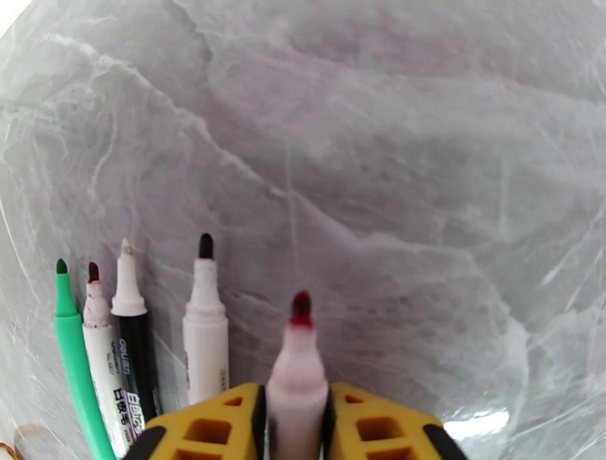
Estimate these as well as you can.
(1) How far must the jaws travel forward to reach the level of the white pen near (204,320) in m? Format: JSON
Solution: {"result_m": 0.013}
(2) Distance and direction, both horizontal and vertical, from the gripper's aim to the white pen near (204,320) in m? Format: JSON Use signs: + is left and down.
Solution: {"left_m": 0.030, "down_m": -0.020}
(3) move needed by the fingertips to reach the slim black marker pen near (135,343), gripper frame
Answer in m. Format: JSON Positive means left and down and forward.
Solution: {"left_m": 0.060, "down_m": -0.006, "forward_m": 0.013}
